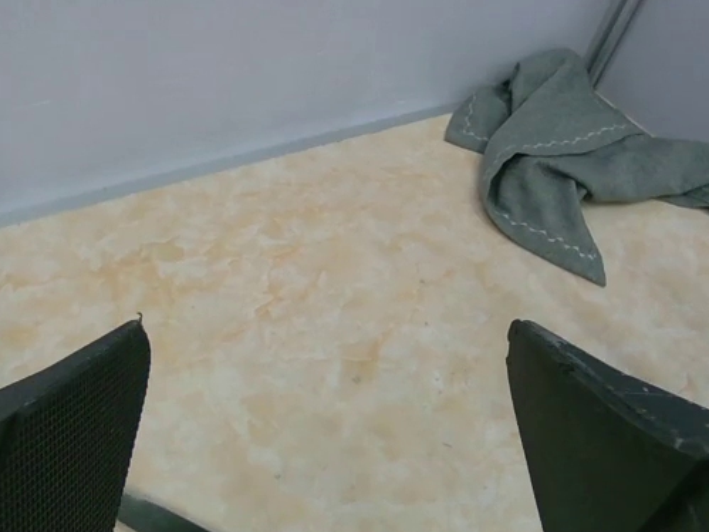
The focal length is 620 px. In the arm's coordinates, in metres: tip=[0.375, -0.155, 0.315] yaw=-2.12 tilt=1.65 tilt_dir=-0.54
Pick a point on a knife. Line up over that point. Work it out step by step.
Knife: pixel (144, 517)
Where the gripper would land: below the image
Error right in the image ≈ -0.082 m
Error up in the image ≈ 0.066 m
Image right, in the arm's axes = (cos(yaw), sin(yaw)) = (cos(-2.12), sin(-2.12)) = (-0.522, -0.853)
Image up, in the arm's axes = (-sin(yaw), cos(yaw)) = (0.853, -0.522)
Move = error right × image right + error up × image up = -0.082 × (-0.522, -0.853) + 0.066 × (0.853, -0.522) = (0.099, 0.035) m
Goal = tip + move = (0.375, -0.155) + (0.099, 0.035) = (0.474, -0.120) m
Distance to move = √(0.099² + 0.035²) = 0.105 m
Already lined up (within 0.02 m)? 0.105 ≥ 0.02, so no
